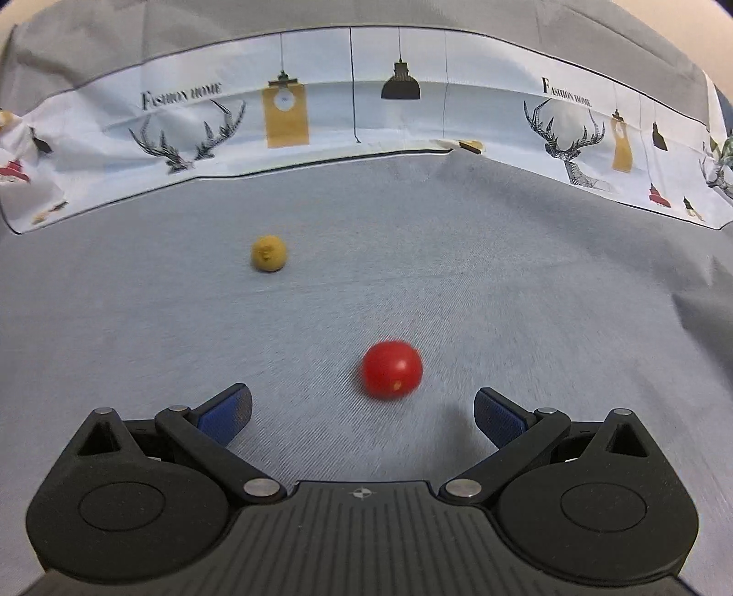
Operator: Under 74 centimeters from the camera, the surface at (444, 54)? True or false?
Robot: True
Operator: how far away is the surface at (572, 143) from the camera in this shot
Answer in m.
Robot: Close to 0.470 meters.
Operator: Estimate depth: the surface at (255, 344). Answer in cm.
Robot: The surface at (255, 344) sits about 19.3 centimeters away.
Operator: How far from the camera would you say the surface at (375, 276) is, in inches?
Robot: I'd estimate 9.7 inches.
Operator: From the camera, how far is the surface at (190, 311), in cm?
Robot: Somewhere near 21.1 centimeters.
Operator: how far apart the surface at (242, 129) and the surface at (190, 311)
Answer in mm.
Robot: Estimated: 345 millimeters.
